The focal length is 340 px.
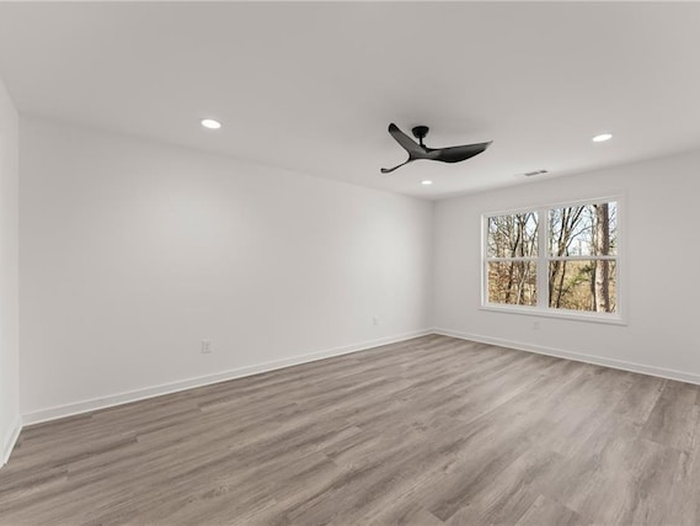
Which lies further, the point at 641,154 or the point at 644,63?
the point at 641,154

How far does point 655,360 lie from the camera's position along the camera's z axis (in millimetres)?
3678

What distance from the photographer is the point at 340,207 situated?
4821 millimetres

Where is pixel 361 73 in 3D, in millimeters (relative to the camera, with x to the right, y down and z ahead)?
(74, -1183, 2148)

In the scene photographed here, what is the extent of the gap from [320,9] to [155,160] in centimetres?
251

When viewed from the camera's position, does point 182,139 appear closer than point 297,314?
Yes

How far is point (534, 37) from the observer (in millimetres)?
1765

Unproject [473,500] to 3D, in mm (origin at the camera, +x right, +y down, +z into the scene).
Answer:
(652, 1254, 1783)

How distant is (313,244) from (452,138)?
7.22 feet

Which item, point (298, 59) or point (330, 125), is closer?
point (298, 59)

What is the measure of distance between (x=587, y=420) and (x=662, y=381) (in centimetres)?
166

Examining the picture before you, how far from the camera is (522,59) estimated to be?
196cm

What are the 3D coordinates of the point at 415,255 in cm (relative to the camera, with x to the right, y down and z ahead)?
(113, -12, 587)

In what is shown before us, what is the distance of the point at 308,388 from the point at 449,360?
192 cm

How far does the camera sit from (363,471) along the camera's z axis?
2066 millimetres

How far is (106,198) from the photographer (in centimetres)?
318

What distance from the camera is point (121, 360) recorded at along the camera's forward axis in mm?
3245

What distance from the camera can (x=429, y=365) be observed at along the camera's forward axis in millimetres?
4181

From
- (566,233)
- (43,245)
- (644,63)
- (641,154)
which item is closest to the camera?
(644,63)

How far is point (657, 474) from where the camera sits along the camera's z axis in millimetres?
1936

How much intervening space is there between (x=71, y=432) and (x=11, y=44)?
255 cm

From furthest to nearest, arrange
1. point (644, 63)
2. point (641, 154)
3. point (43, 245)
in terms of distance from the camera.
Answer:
point (641, 154), point (43, 245), point (644, 63)

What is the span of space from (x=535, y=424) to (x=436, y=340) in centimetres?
291
